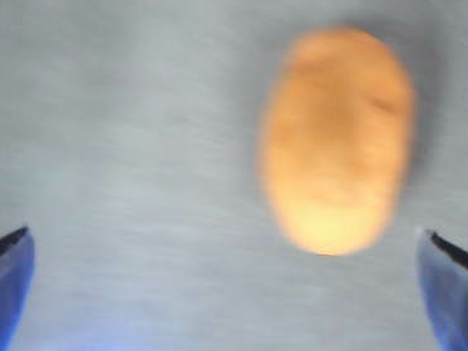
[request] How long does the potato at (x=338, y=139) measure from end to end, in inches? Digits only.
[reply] 3.7
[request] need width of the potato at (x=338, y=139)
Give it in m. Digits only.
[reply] 0.062
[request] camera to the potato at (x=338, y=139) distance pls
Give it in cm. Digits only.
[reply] 21.5
